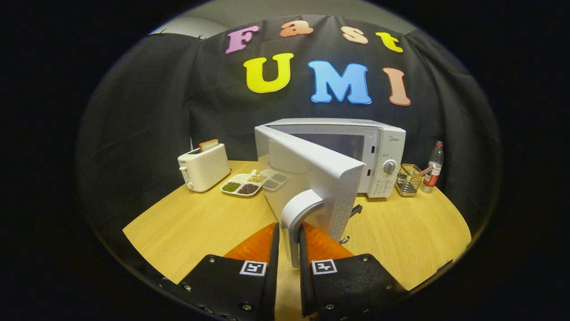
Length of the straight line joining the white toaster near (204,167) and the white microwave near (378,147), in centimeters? 58.0 cm.
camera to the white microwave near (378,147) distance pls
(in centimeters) 31.8 cm.
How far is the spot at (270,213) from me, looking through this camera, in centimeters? 38.3 cm.
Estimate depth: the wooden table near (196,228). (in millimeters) 317 mm.
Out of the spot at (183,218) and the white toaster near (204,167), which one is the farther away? The white toaster near (204,167).
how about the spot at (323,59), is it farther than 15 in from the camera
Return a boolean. True
